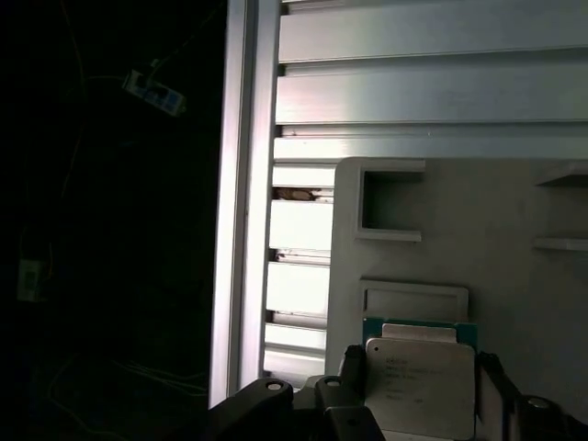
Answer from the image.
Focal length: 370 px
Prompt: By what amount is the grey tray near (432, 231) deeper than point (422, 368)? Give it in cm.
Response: Roughly 5.1 cm.

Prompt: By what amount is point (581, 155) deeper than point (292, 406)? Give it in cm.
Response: Roughly 7.0 cm.

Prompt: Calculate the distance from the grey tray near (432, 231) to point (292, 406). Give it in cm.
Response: Roughly 12.8 cm.

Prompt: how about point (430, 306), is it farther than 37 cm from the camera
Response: No.

